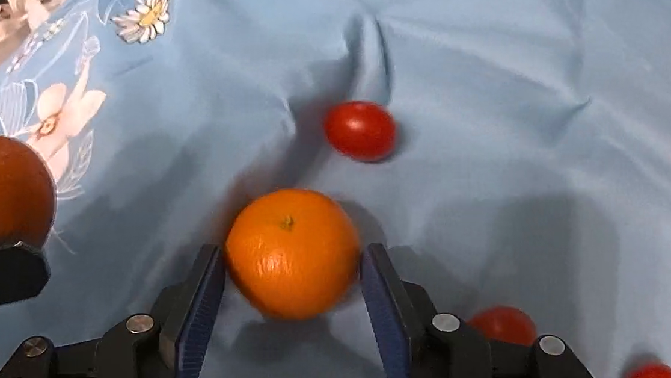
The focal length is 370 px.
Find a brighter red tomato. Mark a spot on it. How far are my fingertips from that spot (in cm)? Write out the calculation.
Where the fingertips would meet: at (299, 259), depth ≈ 12.9 cm
Brighter red tomato: at (359, 129), depth ≈ 15.1 cm
Ahead = object depth - fingertip depth = 15.1 - 12.9 = 2.2 cm
Right of the fingertips ≈ 2.5 cm
Down from the fingertips ≈ -4.8 cm
Total distance = √(ahead² + right² + down²) = √(2.2² + 2.5² + (-4.8)²) = 5.8 cm
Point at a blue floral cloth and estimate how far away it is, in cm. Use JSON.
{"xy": [583, 170], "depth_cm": 13.2}
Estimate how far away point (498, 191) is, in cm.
14.2
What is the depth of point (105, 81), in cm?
21.1
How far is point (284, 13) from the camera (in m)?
0.190
